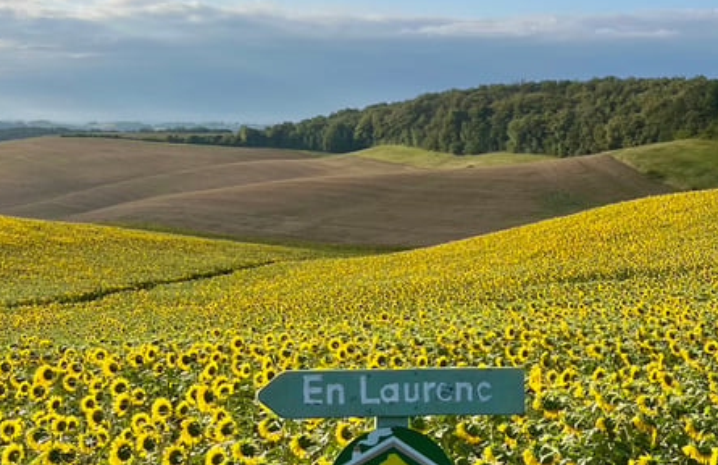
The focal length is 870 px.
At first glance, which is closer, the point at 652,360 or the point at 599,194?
the point at 652,360

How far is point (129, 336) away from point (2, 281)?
17.6 metres

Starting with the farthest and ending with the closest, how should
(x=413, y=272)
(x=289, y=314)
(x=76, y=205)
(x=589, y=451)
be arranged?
(x=76, y=205) → (x=413, y=272) → (x=289, y=314) → (x=589, y=451)

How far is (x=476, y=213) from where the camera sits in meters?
62.3

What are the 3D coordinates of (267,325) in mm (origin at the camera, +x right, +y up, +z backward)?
(-1980, -1985, -19022)

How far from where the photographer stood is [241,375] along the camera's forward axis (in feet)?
28.6

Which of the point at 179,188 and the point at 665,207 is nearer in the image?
the point at 665,207

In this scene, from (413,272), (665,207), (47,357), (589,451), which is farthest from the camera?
(665,207)

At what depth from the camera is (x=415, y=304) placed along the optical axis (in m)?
22.2

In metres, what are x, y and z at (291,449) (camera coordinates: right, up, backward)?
(-0.45, -1.45, -5.98)

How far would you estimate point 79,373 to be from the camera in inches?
403

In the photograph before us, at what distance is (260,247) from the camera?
50.1 metres

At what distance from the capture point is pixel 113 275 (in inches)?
1381

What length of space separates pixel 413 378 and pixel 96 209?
230ft

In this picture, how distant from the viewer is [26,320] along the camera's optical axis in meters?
23.0

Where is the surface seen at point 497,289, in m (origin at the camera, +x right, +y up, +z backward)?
(3.73, -1.53, -23.59)

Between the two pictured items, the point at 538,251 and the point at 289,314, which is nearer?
the point at 289,314

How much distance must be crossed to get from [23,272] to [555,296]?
2306 cm

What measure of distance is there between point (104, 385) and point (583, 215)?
3487 cm

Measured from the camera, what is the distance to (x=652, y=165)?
76.6m

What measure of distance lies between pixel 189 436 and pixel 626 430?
9.92ft

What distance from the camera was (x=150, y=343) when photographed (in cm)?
1347

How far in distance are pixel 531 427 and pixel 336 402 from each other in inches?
105
